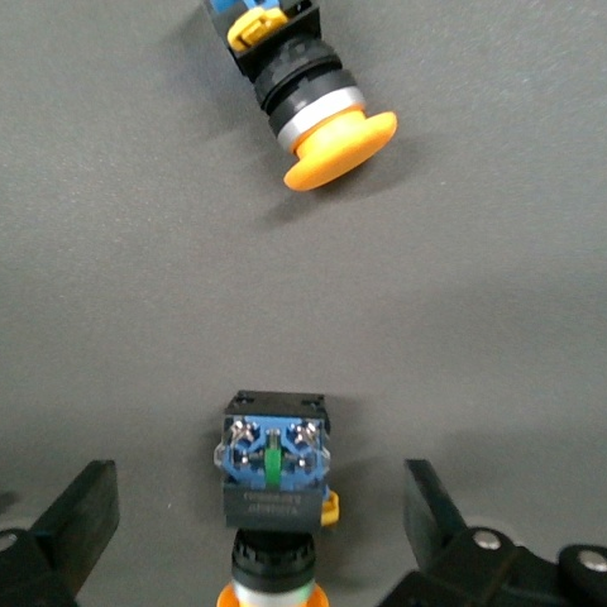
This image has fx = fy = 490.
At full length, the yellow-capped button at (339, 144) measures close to 3.6 cm.
